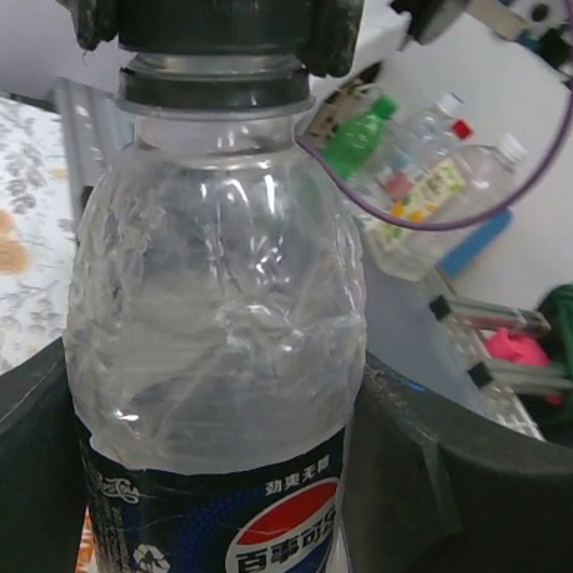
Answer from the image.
the green bottle measured width	6 centimetres
the green bottle major axis length	13 centimetres
nearest pick (the dark label, the green bottle)	the dark label
depth at the black cap at (181,3)	8 centimetres
